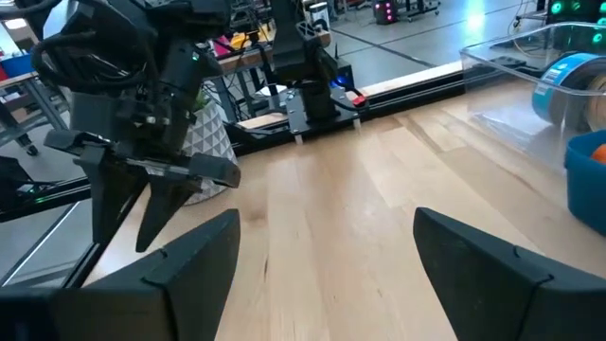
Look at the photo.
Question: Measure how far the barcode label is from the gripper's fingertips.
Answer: 30.1 centimetres

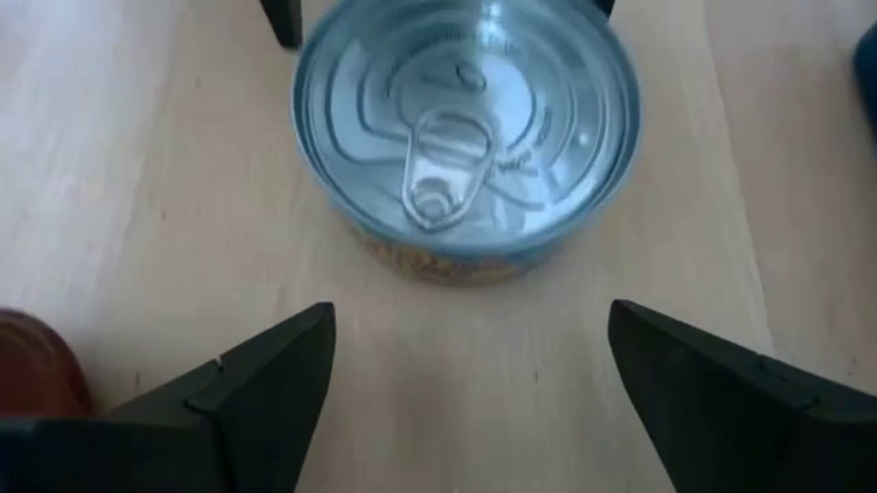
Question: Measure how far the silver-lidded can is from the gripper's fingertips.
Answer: 4.8 centimetres

